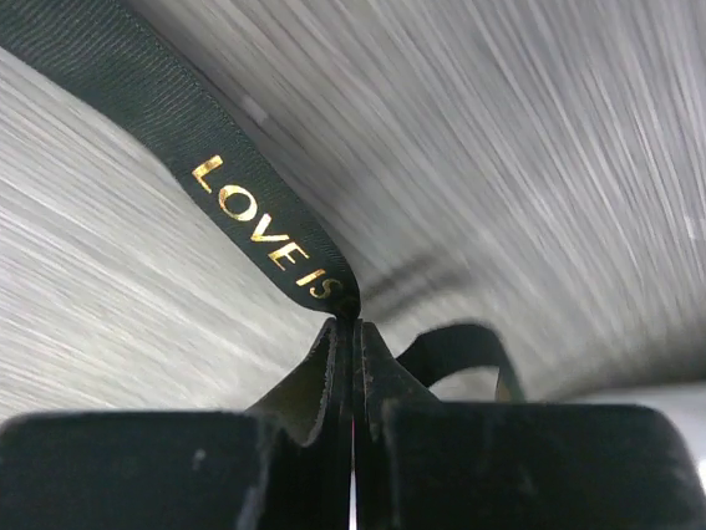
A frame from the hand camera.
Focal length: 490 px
Query: distance camera the point at (64, 363)
(Unit: centimeters) Round it.
Result: 16 cm
Query: Please compute the straight-line distance between the point at (64, 363) and the point at (308, 280). (Unit: centimeters) Round it.
Result: 8 cm
Query: The point at (233, 9) nearer to the lens than the point at (514, 126)? (Y/N)
Result: Y
Query: Now determine: the point at (97, 326) or the point at (630, 368), which is farther from the camera?
Result: The point at (630, 368)
